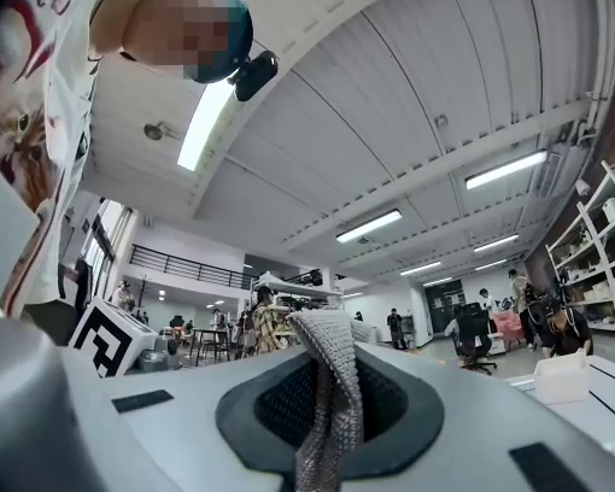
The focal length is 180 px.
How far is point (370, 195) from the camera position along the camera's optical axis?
2.674 m

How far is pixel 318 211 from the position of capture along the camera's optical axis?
321.6cm

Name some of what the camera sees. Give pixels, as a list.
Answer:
- cloth [328, 410]

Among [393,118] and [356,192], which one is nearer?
[393,118]

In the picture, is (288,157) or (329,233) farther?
(329,233)

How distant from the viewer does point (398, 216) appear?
2532mm

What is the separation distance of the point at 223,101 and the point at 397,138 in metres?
1.819

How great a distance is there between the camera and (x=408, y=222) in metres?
3.411

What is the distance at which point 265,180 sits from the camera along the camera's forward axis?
8.376 feet

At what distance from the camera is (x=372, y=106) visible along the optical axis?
1.522 m

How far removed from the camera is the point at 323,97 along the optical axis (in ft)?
4.899

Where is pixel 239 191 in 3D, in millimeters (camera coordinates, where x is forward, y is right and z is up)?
(2754, -1065, 845)

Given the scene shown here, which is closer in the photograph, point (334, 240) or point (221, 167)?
point (221, 167)

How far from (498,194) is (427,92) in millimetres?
2735

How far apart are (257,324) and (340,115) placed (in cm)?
255.7

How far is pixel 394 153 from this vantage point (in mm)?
2003

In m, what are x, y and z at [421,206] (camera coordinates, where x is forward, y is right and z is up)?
(2.918, 2.072, 0.748)

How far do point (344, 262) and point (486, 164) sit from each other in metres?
4.099
